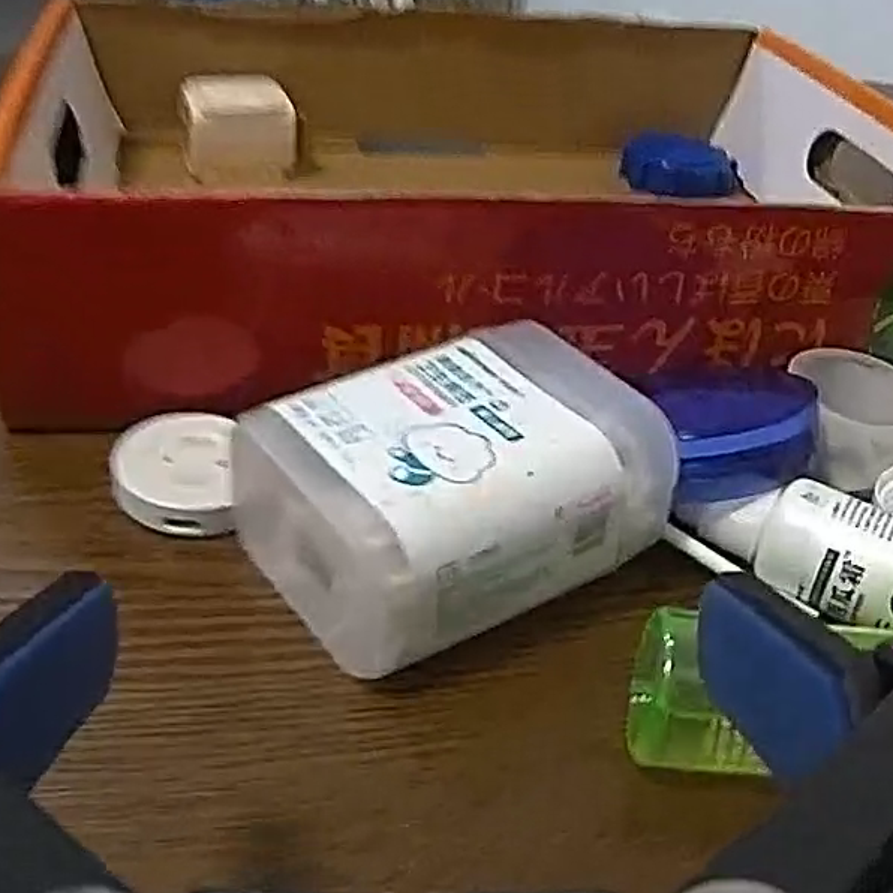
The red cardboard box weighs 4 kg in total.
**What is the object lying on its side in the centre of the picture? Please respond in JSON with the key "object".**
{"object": "translucent white plastic container with a printed label"}

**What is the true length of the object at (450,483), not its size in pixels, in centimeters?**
9.4 cm

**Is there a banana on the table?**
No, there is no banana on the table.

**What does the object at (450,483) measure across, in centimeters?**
6.4 cm

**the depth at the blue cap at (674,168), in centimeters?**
48.4 cm

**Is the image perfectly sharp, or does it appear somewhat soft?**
The image appears somewhat soft, with fine details such as the small printed text blurred.

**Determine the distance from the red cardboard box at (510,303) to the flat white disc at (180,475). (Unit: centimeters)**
9.7 cm

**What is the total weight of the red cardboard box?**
The red cardboard box weighs 4 kg in total.

